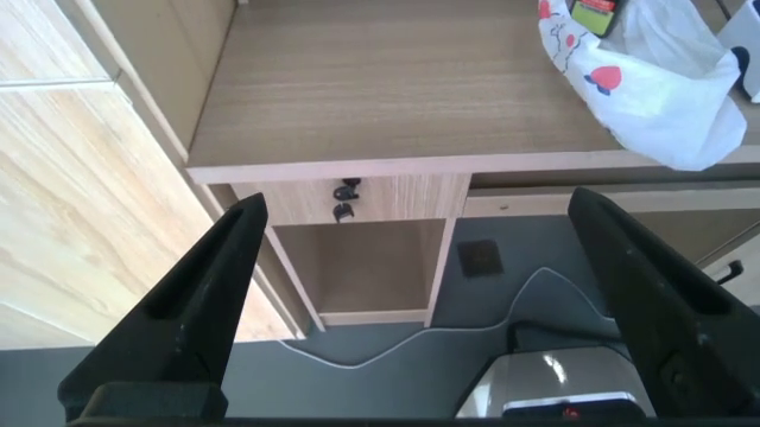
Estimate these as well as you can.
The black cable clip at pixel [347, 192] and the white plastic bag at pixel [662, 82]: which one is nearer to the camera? The white plastic bag
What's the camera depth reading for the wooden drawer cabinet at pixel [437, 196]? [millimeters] 502 mm
